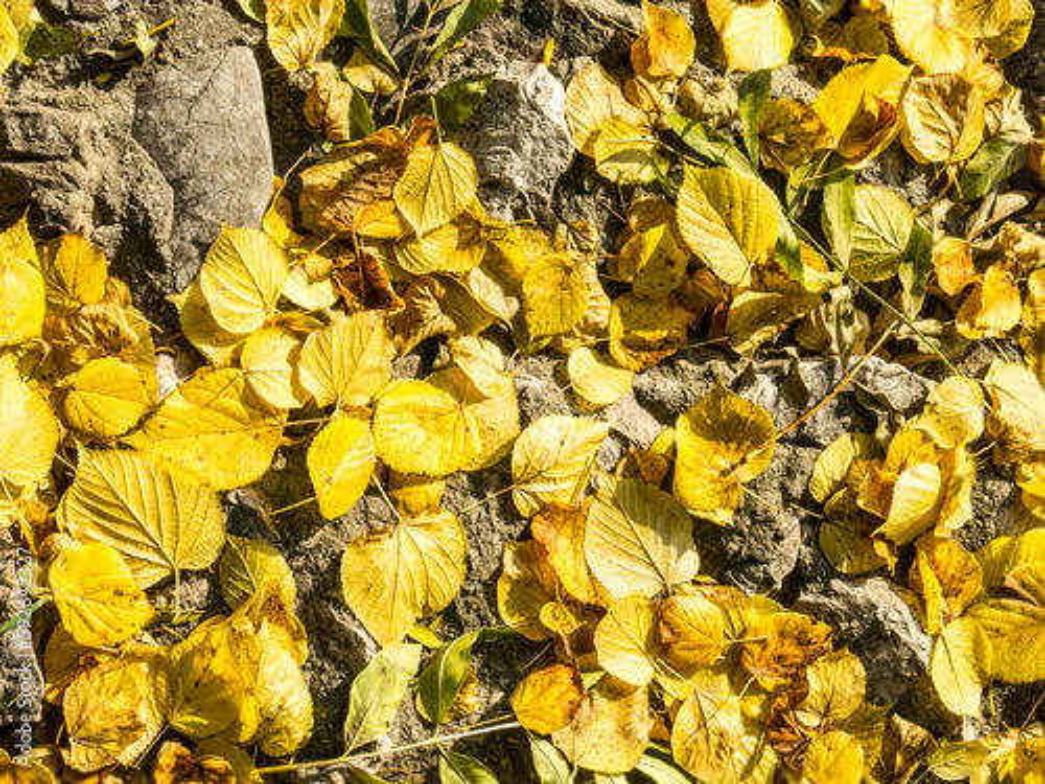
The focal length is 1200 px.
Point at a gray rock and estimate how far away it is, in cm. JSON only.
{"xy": [207, 149], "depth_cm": 53.9}
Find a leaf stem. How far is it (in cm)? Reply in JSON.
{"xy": [387, 751], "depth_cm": 53.4}
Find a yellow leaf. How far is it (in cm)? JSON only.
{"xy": [143, 513], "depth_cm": 51.0}
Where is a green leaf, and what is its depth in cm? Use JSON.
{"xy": [379, 693], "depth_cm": 52.5}
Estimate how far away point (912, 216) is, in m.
0.640
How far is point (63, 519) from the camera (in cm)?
50.3
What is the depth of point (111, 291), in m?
0.525
